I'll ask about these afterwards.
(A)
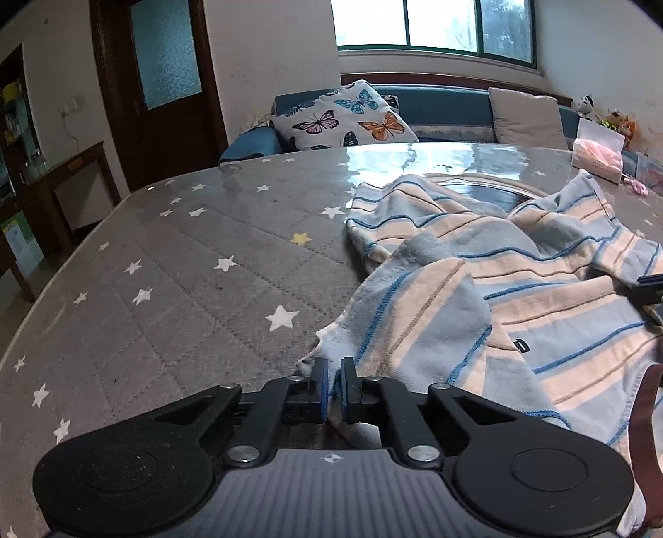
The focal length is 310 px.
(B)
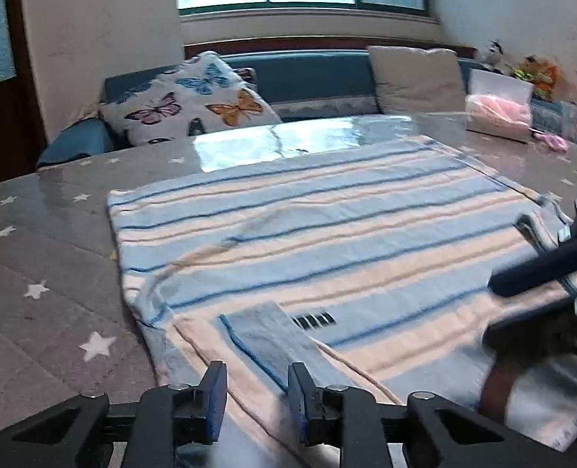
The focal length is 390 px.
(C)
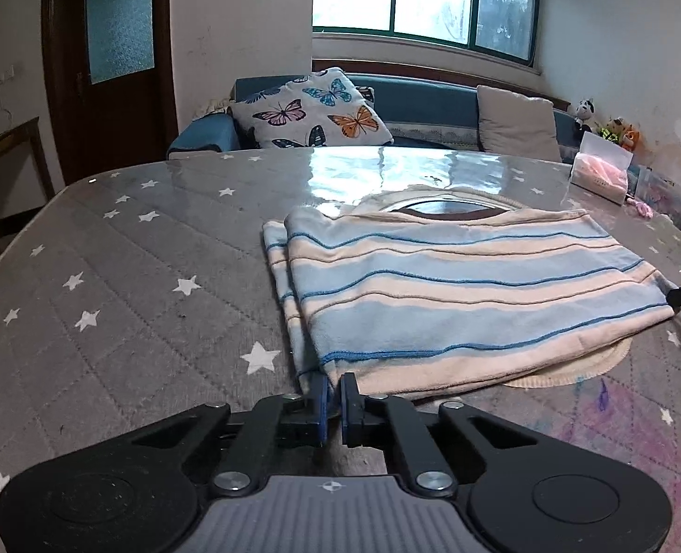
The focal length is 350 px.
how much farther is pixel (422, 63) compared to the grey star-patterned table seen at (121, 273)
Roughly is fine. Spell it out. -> six feet
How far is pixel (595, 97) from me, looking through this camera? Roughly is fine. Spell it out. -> six feet
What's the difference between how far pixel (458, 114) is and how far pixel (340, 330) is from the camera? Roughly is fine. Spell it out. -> five feet
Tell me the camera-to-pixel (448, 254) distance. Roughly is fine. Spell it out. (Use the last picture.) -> one foot
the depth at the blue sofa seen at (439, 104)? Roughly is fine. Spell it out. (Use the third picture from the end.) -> five feet
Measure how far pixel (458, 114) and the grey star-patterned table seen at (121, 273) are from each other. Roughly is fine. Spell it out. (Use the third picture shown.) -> seven feet
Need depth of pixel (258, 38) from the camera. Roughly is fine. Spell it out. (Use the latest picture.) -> five feet
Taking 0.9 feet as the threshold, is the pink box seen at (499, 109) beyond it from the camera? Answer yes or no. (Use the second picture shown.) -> yes
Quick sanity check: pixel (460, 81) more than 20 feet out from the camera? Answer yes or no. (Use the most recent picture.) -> no
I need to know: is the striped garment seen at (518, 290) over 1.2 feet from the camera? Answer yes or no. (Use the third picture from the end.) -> no
